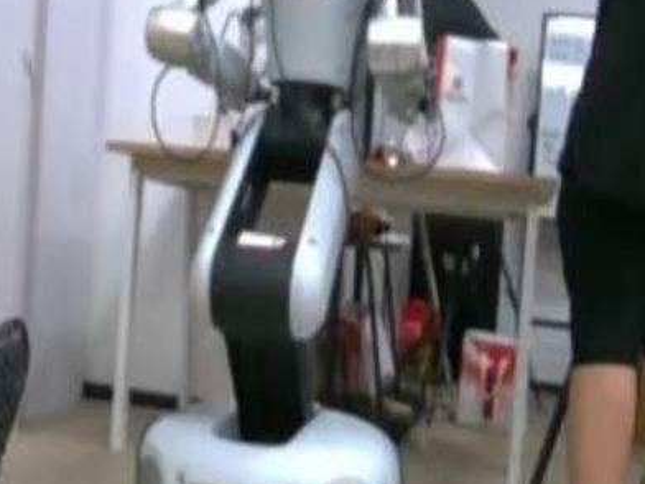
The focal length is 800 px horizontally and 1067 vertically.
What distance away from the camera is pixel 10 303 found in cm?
195.8

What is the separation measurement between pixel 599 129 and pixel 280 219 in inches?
21.72

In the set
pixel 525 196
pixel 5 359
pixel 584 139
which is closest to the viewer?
pixel 5 359

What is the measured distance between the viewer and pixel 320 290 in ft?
4.382

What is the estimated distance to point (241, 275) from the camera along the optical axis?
131.9cm

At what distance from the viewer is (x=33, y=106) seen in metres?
2.006

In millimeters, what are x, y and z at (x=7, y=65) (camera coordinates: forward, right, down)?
(1923, -748, -314)

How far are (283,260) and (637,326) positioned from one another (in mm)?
586

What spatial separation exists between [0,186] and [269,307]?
3.065 ft

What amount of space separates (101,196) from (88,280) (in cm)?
19.1

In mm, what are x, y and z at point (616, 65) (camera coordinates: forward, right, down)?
(1330, 483, -214)

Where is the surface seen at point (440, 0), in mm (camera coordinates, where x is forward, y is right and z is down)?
(2484, 364, -545)

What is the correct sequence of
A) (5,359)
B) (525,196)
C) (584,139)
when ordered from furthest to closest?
(525,196) → (584,139) → (5,359)

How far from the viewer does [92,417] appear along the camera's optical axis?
2222mm

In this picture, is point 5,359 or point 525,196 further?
point 525,196

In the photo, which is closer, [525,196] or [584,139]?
[584,139]

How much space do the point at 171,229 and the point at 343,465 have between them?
113.8 cm

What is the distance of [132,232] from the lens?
1.987 meters

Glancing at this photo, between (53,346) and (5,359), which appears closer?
(5,359)

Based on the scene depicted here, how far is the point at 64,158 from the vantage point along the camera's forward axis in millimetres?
2185

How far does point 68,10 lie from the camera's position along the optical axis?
2.171 m

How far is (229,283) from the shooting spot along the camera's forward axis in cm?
132.1

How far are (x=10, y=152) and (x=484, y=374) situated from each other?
1.473 metres
